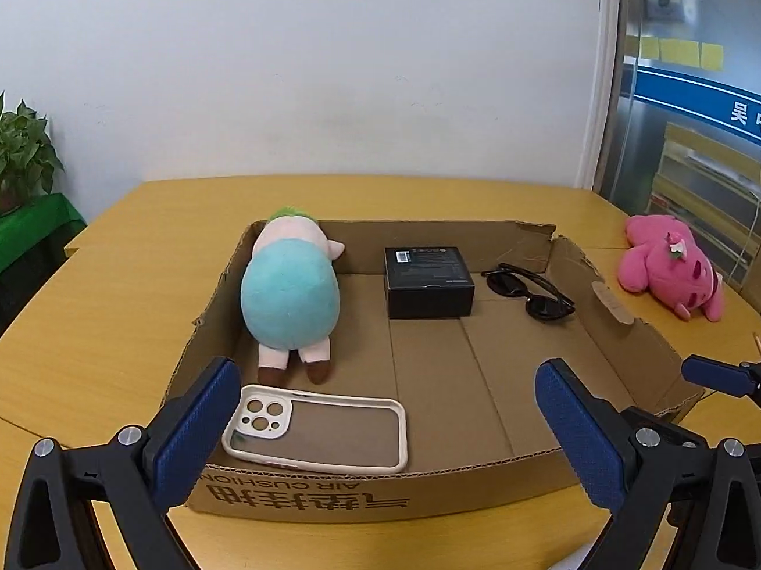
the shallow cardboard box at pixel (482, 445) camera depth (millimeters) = 264
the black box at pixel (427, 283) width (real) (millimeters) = 100
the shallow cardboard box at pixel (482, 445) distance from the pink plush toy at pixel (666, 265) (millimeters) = 431
